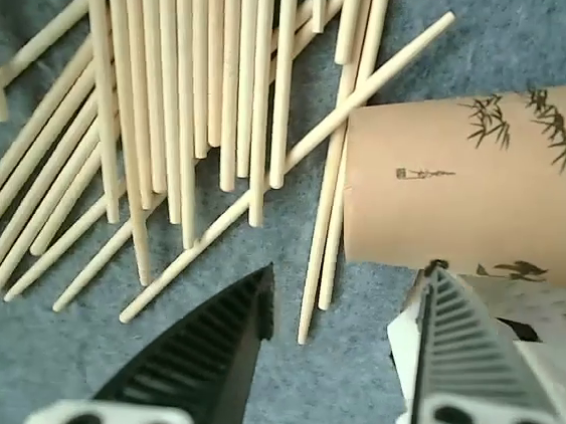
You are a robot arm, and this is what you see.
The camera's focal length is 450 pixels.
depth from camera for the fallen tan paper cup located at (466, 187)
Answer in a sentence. Measured from the camera, the fallen tan paper cup located at (466, 187) is 13.6cm away.
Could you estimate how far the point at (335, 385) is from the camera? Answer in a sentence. As far as I can tell, the point at (335, 385) is 24.2cm from the camera.
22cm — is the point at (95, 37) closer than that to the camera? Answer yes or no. yes
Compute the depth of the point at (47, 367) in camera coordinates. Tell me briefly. The depth at the point at (47, 367) is 24.9cm.
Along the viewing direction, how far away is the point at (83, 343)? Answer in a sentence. From the viewpoint of this photo, the point at (83, 343) is 24.0cm away.
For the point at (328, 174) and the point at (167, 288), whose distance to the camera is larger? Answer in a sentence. Given the point at (328, 174) and the point at (167, 288), the farther one from the lens is the point at (167, 288).
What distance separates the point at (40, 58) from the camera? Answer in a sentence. Relative to the camera, the point at (40, 58) sits at a depth of 17.8cm.
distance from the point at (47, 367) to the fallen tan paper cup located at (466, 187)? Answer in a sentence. A straight line from the point at (47, 367) to the fallen tan paper cup located at (466, 187) would be 23.3cm long.
